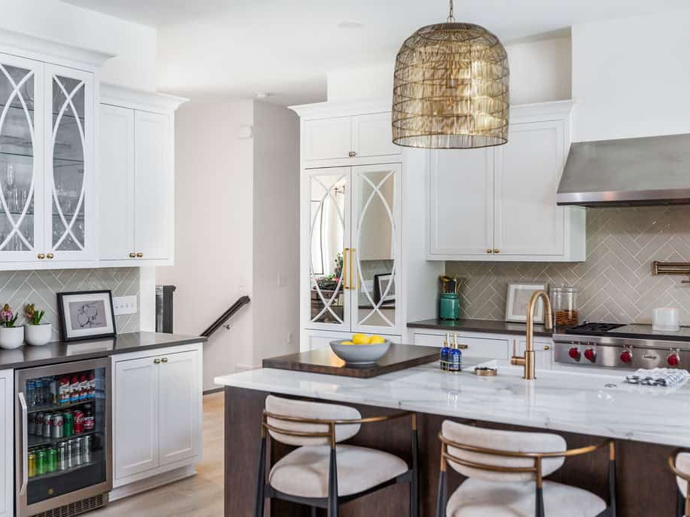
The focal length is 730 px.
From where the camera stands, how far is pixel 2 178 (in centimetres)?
367

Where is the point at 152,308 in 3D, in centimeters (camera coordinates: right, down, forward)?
(-128, 33, 484)

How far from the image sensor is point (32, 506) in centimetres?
354

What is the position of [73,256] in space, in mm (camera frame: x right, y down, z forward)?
(-1494, -12, 3988)

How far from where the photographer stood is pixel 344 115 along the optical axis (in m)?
5.35

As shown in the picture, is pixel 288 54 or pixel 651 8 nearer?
pixel 651 8

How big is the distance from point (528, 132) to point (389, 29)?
3.72ft

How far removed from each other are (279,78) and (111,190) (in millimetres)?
2290

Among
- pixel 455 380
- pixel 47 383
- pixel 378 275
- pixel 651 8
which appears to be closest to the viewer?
pixel 455 380

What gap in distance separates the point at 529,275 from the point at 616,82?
1416mm

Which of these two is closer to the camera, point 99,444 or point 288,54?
point 99,444

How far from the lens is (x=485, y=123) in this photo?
2.53 meters

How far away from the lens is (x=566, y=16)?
14.8 feet

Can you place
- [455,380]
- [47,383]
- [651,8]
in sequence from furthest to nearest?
[651,8], [47,383], [455,380]

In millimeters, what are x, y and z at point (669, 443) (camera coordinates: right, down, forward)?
(924, 527, 2086)

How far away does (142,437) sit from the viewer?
4113 mm

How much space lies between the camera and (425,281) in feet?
17.4

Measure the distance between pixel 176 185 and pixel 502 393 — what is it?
18.4 ft

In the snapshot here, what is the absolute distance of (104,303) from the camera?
4445 millimetres

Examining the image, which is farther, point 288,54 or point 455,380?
point 288,54

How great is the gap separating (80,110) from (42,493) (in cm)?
204

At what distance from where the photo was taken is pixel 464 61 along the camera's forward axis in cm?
249

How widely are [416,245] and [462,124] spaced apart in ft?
8.85
